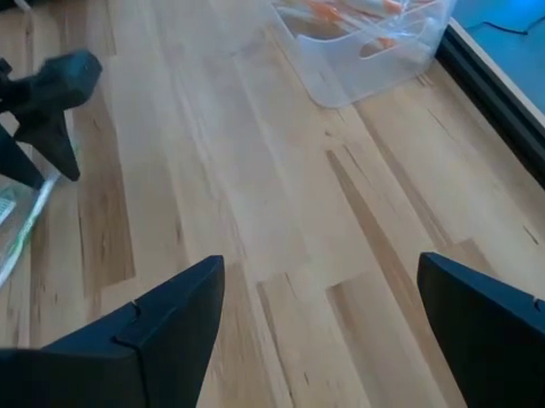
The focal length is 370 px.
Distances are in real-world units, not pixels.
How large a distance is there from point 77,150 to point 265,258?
22.6 cm

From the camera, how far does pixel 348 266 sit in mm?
267

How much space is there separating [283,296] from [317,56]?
7.21 inches

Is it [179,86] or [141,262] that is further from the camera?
[179,86]

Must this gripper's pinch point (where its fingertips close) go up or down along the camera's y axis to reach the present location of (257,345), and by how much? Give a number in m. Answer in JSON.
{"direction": "down", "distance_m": 0.079}

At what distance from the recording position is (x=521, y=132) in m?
0.275

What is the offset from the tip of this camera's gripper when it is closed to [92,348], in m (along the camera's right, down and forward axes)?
(-0.045, 0.004, -0.051)

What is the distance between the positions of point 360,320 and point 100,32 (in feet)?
1.464

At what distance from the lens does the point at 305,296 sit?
0.263 meters

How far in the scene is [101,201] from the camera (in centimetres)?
33.4

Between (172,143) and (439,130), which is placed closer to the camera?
(439,130)

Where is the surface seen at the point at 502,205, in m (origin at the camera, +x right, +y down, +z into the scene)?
(0.174, 0.001, 0.266)

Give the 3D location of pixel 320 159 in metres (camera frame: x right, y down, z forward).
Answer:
(0.042, -0.038, 0.314)

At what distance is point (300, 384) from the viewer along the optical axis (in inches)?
9.30

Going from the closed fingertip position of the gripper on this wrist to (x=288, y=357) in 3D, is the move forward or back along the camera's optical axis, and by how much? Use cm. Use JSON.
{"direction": "forward", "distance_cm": 13.7}

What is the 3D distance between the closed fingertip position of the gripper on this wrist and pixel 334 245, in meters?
0.171

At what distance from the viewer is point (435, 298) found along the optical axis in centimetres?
9.3

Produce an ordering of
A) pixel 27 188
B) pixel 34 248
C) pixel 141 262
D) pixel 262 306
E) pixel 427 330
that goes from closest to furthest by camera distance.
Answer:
pixel 427 330
pixel 262 306
pixel 141 262
pixel 34 248
pixel 27 188

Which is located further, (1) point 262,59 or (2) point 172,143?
(1) point 262,59

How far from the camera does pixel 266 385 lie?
24.0cm

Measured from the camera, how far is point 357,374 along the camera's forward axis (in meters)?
0.233

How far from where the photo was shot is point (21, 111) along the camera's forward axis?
28.4cm

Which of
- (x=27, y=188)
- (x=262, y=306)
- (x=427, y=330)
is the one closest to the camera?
(x=427, y=330)

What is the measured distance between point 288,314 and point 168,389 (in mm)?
197

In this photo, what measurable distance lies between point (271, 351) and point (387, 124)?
212mm

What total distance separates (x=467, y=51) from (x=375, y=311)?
245 mm

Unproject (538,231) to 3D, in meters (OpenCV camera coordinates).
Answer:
(0.192, 0.020, 0.252)
